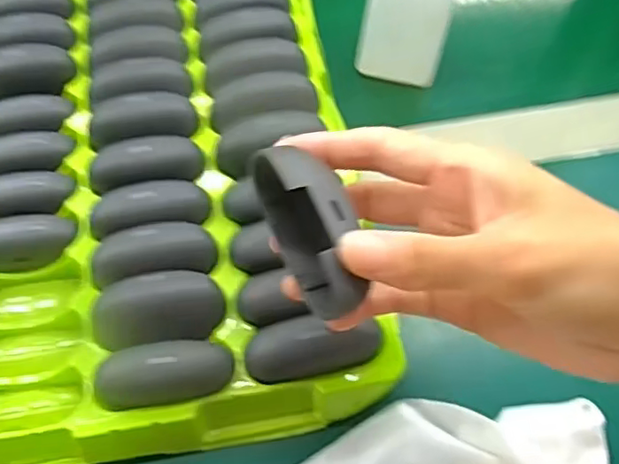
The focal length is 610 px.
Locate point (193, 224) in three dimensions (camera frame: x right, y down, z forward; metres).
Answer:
(-0.064, -0.004, 0.331)

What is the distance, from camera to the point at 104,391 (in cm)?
29.6

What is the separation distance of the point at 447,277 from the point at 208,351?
0.440 ft

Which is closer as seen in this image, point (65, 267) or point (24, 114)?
point (65, 267)

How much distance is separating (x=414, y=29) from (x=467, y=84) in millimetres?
304

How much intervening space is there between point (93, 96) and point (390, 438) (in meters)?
0.271

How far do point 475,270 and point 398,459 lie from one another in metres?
0.137

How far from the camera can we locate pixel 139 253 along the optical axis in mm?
319

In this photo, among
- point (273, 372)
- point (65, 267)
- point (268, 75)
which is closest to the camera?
point (273, 372)

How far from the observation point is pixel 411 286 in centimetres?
22.0

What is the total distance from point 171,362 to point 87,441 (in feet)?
0.186

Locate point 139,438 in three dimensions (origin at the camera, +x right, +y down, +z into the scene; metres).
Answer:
(-0.082, 0.100, 0.291)

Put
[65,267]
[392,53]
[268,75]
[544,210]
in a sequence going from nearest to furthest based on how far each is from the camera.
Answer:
[544,210] → [65,267] → [268,75] → [392,53]

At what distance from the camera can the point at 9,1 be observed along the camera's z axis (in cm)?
40.8

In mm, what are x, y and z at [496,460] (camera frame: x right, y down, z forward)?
(86, 105, 287)

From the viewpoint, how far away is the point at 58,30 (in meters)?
0.407

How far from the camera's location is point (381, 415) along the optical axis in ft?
1.032

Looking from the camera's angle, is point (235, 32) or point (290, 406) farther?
point (235, 32)

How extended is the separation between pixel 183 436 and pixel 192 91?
8.34 inches

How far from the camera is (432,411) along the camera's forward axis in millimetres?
315

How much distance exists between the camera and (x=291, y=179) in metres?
0.225

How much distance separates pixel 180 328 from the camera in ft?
1.001

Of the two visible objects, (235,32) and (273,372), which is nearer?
(273,372)
